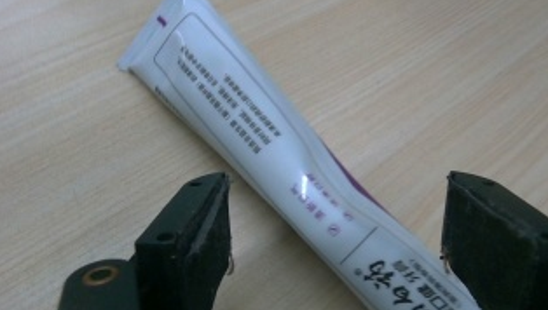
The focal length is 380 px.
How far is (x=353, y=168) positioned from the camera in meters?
0.151

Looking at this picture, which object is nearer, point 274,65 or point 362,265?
point 362,265

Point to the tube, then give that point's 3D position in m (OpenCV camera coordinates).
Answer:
[304,197], at (0.010, 0.013, 0.115)

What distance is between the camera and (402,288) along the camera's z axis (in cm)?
10.3

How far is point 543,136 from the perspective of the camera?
0.166m

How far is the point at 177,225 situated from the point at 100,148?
8.8 centimetres

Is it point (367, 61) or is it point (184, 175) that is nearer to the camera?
point (184, 175)

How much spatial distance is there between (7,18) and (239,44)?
0.104 meters

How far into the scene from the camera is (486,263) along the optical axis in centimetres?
7.6

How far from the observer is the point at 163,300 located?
0.225 feet

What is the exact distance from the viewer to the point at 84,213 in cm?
13.5

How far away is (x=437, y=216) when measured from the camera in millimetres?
143

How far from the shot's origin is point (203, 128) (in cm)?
13.9

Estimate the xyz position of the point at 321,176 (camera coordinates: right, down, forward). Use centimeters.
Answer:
(1.5, 0.7, 11.9)

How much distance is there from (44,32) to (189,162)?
0.288 feet

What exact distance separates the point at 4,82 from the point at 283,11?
12.1 cm

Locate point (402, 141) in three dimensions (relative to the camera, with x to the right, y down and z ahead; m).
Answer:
(0.055, -0.006, 0.158)
